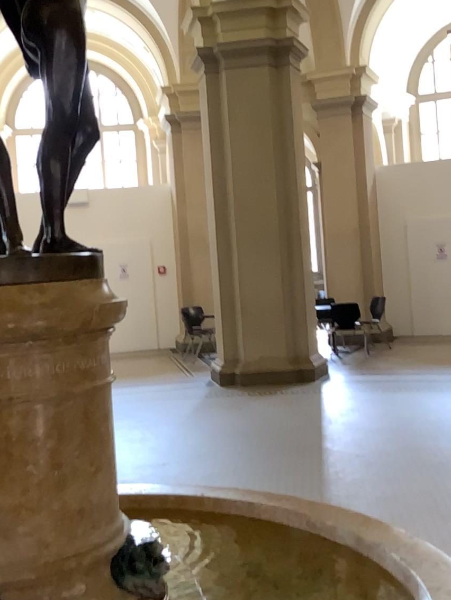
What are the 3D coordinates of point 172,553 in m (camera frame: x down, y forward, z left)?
(0.57, 1.93, 0.12)

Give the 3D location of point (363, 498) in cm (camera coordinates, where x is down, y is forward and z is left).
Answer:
(108, 469, -75)

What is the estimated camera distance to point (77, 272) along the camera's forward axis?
1.72 metres

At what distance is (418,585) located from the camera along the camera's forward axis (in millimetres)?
1853

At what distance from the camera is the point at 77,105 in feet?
5.89

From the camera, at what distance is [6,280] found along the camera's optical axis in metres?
1.61

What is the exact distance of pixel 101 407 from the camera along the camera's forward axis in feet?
5.84

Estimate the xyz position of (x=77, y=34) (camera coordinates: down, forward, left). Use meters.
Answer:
(-0.57, 1.76, 0.32)

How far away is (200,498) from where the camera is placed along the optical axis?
259 centimetres

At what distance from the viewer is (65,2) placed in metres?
1.73

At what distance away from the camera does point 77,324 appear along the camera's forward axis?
1681 millimetres

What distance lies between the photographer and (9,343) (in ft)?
5.25
